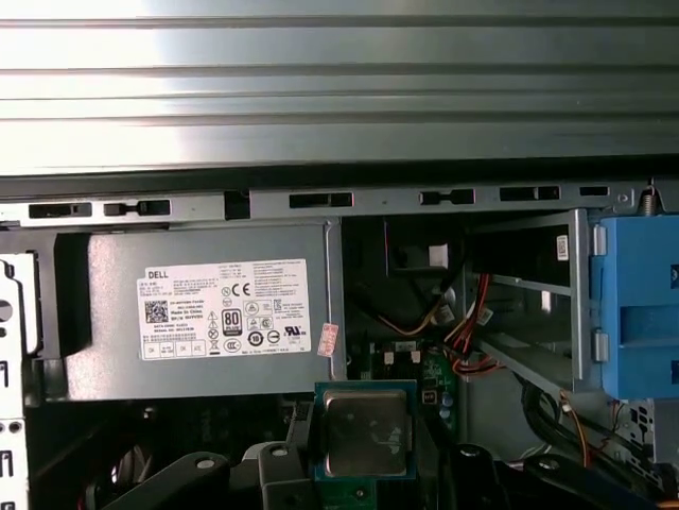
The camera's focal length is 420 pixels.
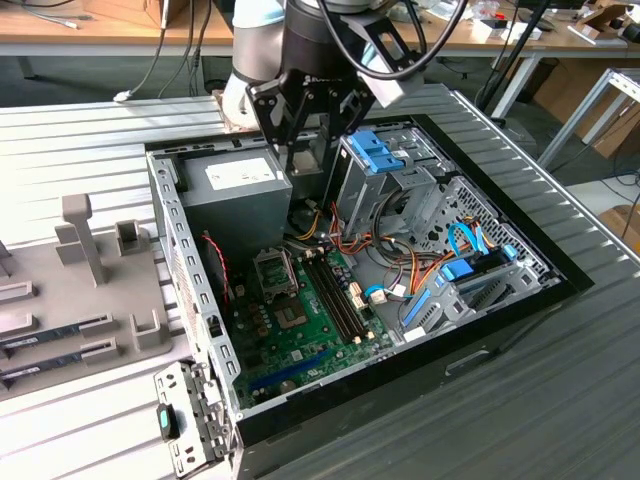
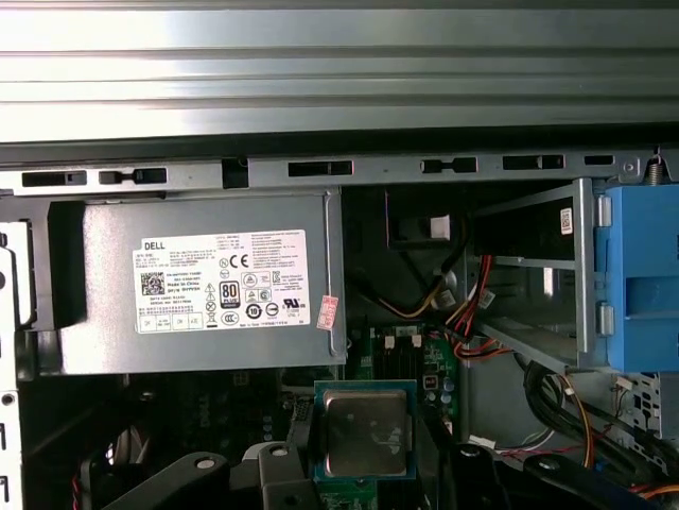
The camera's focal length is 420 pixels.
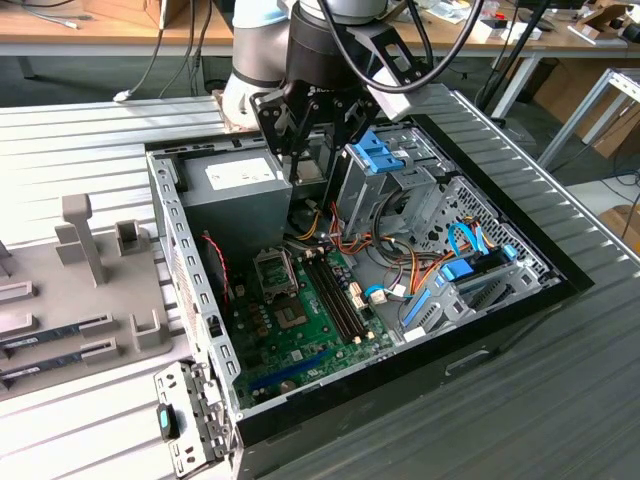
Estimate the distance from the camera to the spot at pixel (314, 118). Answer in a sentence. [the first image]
The camera's distance to the spot at pixel (314, 118) comes out to 0.346 metres.
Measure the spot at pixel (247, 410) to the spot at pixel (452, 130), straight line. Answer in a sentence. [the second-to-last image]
The segment joining the spot at pixel (247, 410) and the spot at pixel (452, 130) has a length of 0.259 metres.
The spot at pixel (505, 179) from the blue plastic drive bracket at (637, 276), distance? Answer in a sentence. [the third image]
The vector from the spot at pixel (505, 179) to the blue plastic drive bracket at (637, 276) has a length of 0.072 metres.
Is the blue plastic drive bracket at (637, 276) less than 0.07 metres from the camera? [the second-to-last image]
no
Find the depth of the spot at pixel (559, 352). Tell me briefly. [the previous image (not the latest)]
The spot at pixel (559, 352) sits 0.220 metres from the camera.
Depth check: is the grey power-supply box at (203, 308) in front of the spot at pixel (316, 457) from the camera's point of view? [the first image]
no
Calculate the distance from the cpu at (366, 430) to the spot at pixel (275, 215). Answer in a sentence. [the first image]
The direct distance between the cpu at (366, 430) and the spot at pixel (275, 215) works out to 0.094 metres.
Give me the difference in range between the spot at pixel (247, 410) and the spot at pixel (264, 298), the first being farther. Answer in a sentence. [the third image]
The camera's distance to the spot at pixel (247, 410) is greater than its distance to the spot at pixel (264, 298) by 0.141 metres.
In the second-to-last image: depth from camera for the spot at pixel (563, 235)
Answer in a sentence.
The estimated depth of the spot at pixel (563, 235) from the camera is 0.208 metres.
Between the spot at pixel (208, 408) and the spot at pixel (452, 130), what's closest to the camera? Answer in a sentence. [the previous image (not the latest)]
In the comparison between the spot at pixel (208, 408) and the spot at pixel (452, 130), the closer to the camera is the spot at pixel (452, 130).
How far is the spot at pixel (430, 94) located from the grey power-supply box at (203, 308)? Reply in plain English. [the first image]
Straight-line distance, the spot at pixel (430, 94) to the grey power-supply box at (203, 308): 0.263 metres.
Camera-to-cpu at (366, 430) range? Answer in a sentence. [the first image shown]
The z-distance from the camera to the cpu at (366, 430) is 0.150 metres.
